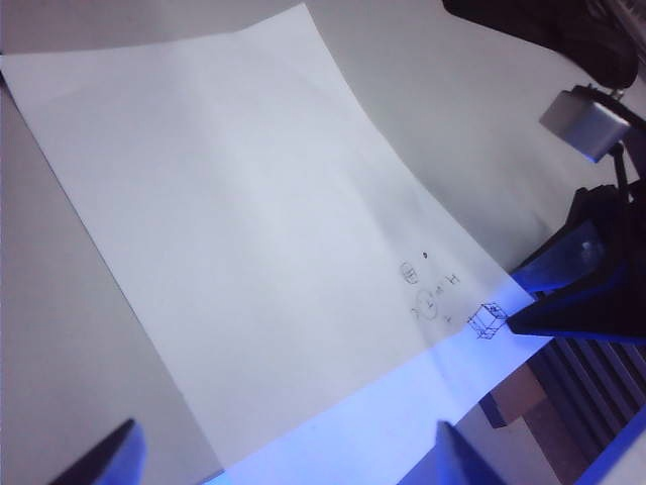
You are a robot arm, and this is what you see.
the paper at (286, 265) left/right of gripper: Left.
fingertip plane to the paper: 0.153 m.
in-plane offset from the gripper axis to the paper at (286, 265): Left by 0.018 m, down by 0.055 m.
